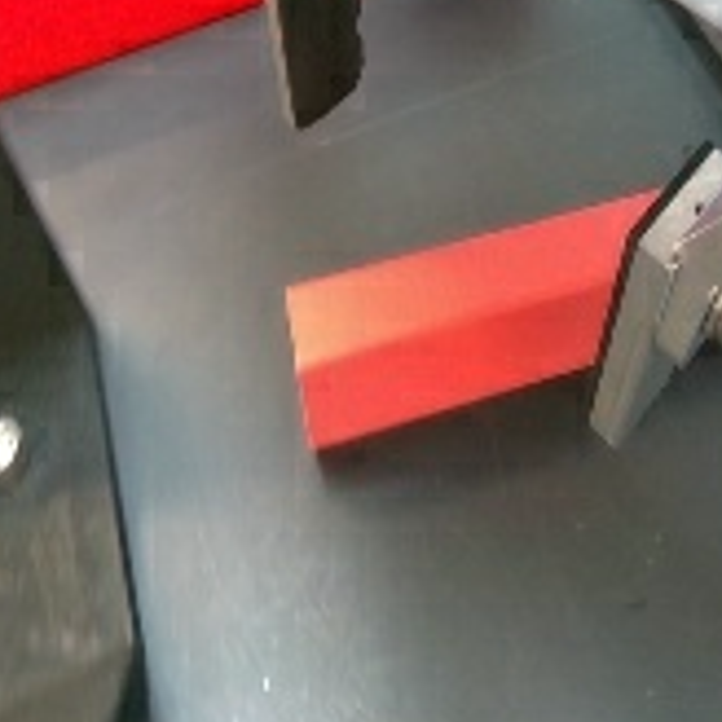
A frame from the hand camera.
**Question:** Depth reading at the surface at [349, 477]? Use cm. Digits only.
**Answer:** 17.4

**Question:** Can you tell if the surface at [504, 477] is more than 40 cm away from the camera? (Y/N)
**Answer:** N

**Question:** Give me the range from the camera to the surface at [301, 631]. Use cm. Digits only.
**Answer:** 15.9

